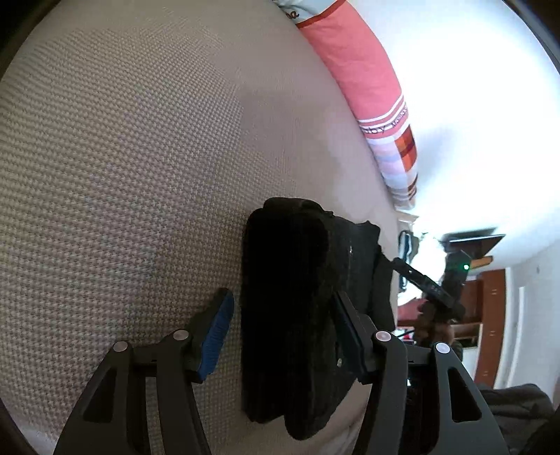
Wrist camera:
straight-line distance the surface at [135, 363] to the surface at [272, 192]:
6.3 in
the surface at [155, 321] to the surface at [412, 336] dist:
16.2 in
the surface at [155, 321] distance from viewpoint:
3.8 in
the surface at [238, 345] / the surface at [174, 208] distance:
4.1 in
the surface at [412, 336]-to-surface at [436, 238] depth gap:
43.5 in
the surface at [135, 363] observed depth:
2.2 in
